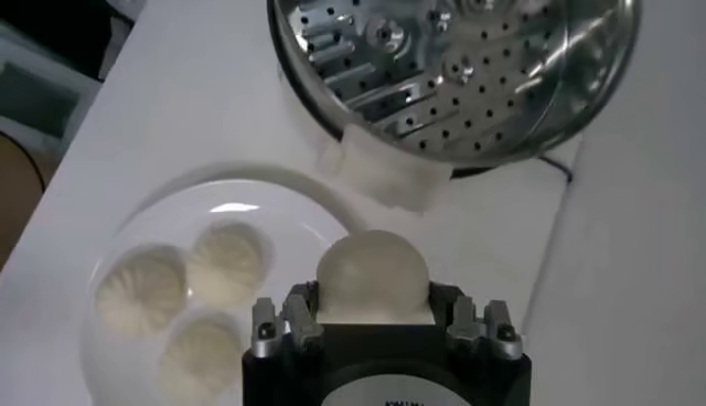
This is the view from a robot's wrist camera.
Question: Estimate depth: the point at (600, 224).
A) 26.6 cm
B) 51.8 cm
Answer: B

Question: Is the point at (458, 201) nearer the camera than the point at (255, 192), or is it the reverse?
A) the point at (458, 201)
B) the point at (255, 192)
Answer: B

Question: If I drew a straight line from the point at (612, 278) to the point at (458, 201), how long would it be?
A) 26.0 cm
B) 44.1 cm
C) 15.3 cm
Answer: A

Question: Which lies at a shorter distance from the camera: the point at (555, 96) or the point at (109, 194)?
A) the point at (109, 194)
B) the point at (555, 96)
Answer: B

